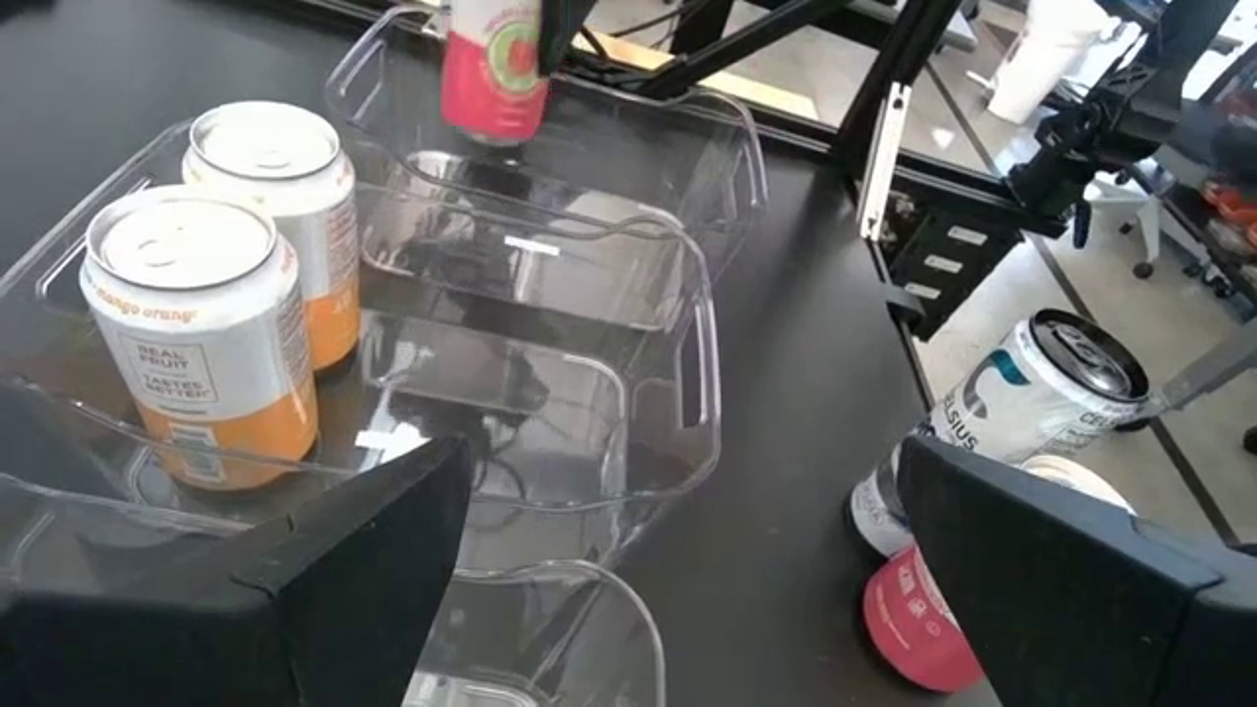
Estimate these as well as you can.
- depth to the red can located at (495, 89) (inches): 15.5
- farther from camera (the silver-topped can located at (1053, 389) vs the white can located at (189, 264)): silver-topped can
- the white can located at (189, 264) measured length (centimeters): 10.1
